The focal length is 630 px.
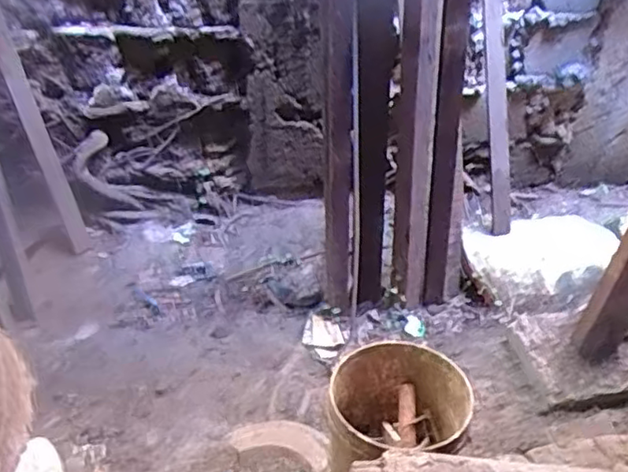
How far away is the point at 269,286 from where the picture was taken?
5.880 ft

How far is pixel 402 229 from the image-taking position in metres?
1.522

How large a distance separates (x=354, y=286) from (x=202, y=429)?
1.990 ft

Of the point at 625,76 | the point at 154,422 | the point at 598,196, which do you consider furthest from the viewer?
the point at 598,196

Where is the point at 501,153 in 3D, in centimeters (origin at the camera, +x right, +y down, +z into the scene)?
(52.6, -23.1, 172.4)

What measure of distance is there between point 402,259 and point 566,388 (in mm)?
497

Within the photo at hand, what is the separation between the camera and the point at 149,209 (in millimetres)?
2018

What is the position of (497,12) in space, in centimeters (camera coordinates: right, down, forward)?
(49.1, -59.7, 164.8)

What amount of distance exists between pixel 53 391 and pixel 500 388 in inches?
37.57

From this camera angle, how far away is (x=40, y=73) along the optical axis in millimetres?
1702

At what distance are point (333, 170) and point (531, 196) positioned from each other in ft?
3.193

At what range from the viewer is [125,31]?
1700mm

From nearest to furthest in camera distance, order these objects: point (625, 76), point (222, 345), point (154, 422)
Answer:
point (154, 422), point (222, 345), point (625, 76)

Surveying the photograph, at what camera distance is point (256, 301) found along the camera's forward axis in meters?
1.744

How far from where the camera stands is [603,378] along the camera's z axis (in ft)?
4.229

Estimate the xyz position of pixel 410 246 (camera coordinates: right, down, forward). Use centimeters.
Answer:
(24.1, 2.7, 155.2)

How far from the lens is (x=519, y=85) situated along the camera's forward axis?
6.053 ft

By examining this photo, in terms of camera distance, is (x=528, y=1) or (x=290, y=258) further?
(x=290, y=258)

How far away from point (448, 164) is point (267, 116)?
60.8 centimetres

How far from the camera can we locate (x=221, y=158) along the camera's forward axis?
1966mm

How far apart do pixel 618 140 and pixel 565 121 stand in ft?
0.790

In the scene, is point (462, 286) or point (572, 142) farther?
point (572, 142)

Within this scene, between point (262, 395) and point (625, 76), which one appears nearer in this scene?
point (262, 395)
